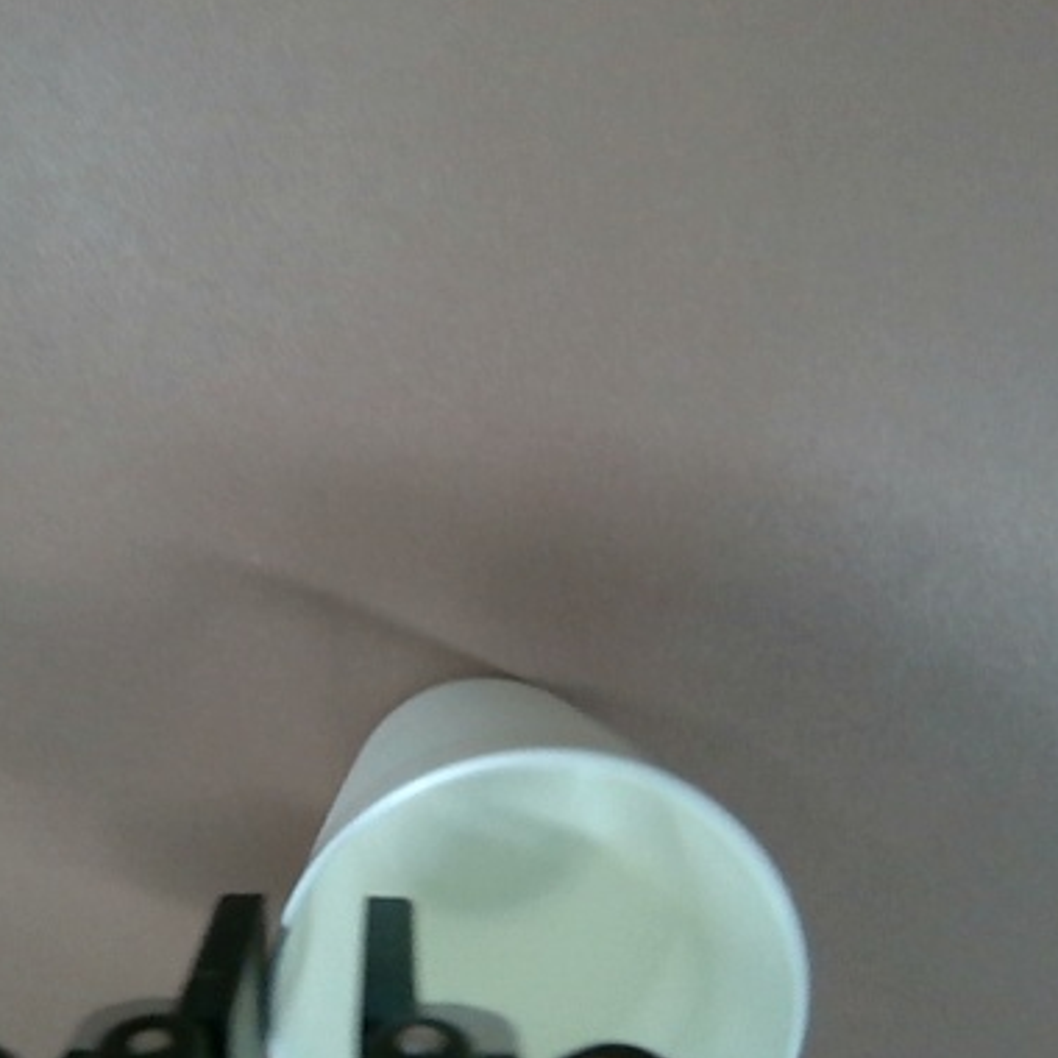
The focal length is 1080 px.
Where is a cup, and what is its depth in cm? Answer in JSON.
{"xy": [566, 889], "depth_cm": 23.5}
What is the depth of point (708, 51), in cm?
20.5
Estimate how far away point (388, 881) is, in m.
0.237
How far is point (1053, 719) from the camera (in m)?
0.232
